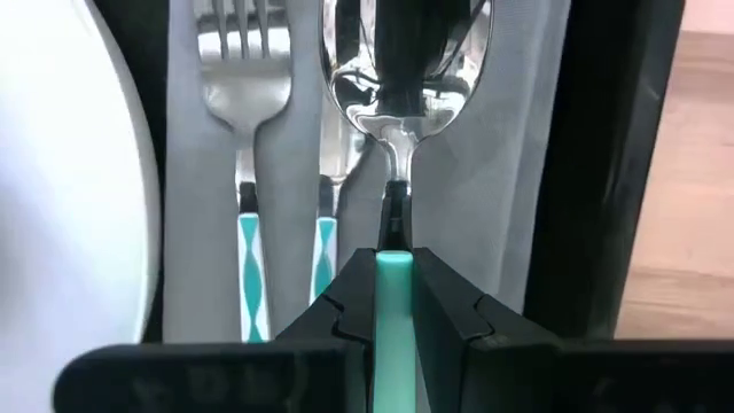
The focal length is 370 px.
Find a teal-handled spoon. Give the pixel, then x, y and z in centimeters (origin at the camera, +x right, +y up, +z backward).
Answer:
(396,126), at (0.9, 2.2, -10.3)

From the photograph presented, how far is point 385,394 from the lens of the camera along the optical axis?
96 millimetres

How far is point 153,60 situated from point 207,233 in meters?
0.059

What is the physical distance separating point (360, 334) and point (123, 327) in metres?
0.114

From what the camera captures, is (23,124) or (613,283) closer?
(613,283)

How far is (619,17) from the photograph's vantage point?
98 millimetres

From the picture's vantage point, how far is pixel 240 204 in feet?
0.397

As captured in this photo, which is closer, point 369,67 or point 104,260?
point 369,67

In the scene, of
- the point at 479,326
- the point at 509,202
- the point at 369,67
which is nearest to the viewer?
the point at 479,326

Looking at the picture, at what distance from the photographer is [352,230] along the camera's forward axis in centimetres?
12.2

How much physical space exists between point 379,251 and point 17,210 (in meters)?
0.135

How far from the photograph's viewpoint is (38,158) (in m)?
0.130

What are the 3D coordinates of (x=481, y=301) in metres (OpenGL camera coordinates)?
(0.023, -0.019, -0.073)

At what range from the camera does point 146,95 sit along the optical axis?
0.406ft

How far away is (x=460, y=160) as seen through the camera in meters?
0.120

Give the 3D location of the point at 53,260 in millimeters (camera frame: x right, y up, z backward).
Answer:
(-115, -21, -136)

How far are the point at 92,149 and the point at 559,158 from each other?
15.2 centimetres

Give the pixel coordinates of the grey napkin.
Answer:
(522, 172)

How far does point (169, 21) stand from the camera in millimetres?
119
